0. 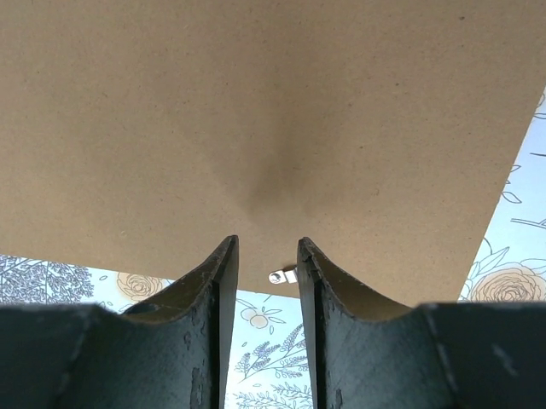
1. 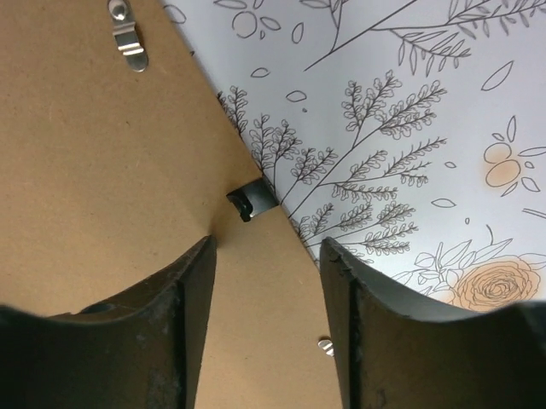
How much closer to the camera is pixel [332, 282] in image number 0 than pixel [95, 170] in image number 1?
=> 4.8 cm
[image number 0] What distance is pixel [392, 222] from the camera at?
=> 16.7 cm
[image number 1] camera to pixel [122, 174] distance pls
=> 14.2 cm
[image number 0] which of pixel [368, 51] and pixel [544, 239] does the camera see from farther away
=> Pixel [544, 239]
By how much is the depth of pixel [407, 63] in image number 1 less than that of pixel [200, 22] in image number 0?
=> 2.5 cm
